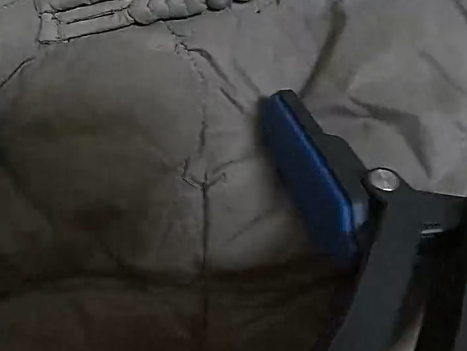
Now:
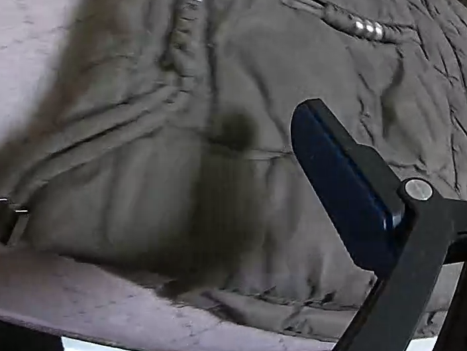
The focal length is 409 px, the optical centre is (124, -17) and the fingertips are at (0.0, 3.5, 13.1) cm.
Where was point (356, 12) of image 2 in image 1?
out of view
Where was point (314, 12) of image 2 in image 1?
[110, 25]
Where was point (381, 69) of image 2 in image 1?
[289, 43]
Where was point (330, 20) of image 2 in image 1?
[151, 17]
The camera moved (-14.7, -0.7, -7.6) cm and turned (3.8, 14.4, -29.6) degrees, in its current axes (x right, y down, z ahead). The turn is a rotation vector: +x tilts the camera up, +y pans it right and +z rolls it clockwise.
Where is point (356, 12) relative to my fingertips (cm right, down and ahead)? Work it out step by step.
Match in image 1: out of view, so can't triangulate
Depth by eye ≈ 21.8 cm
Right of the camera ≈ 14.0 cm
Down from the camera ≈ 1.8 cm
Offset = (right, down, depth) − fingertips = (14.0, 1.8, 21.8) − (0.0, 3.5, 13.1) = (14.0, -1.7, 8.7) cm
Between the fingers? no
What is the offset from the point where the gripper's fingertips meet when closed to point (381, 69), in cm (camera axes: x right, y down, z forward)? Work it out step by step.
Match in image 1: (289, 43)
Lens distortion: too large to triangulate
Depth by eye ≈ 19.6 cm
Right of the camera ≈ 14.6 cm
Down from the camera ≈ 4.9 cm
Offset = (right, down, depth) − fingertips = (14.6, 4.9, 19.6) − (0.0, 3.5, 13.1) = (14.6, 1.4, 6.5) cm
Between the fingers? no
